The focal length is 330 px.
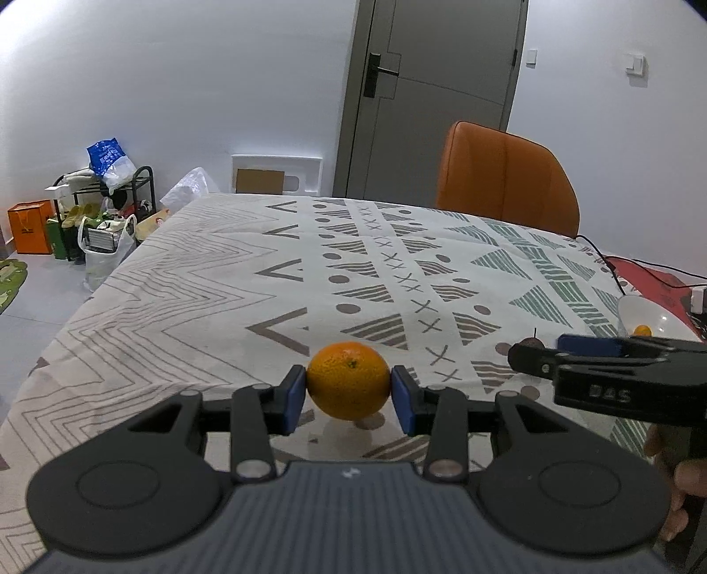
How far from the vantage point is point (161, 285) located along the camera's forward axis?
0.250 meters

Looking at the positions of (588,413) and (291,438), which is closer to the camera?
(291,438)

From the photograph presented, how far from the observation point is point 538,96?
119.3cm

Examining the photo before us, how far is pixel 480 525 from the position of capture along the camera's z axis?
0.138ft

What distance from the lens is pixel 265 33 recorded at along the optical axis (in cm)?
114.9

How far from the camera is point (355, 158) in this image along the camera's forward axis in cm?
156.1

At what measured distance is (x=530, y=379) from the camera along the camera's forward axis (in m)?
0.221

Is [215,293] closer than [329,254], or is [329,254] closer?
[215,293]

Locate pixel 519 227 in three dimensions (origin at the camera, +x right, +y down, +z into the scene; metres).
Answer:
(0.296, -0.118, 0.514)

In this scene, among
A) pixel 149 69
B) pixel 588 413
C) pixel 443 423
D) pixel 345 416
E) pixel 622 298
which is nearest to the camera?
pixel 443 423

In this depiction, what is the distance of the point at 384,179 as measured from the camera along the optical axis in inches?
64.27

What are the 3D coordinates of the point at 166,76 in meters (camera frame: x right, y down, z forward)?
(-0.923, -1.095, 1.180)

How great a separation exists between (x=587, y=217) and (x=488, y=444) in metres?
1.232

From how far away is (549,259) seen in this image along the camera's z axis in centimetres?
41.6

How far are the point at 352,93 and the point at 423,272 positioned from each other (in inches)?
55.69

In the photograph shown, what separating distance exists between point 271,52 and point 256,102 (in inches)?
10.43

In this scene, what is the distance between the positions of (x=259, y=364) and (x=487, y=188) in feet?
2.380
